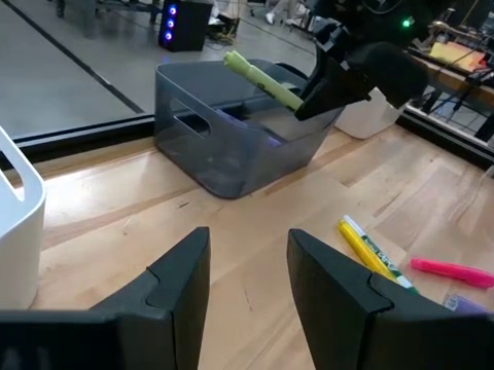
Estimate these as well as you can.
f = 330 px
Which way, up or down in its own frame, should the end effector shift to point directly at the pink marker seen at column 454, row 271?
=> Down
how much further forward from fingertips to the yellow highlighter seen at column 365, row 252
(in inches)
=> Approximately 6.7 inches
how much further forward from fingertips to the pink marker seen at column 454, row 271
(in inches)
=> Approximately 6.8 inches
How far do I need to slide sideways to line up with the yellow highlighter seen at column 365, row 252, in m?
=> 0.119 metres to the right
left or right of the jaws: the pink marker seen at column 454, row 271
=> Right
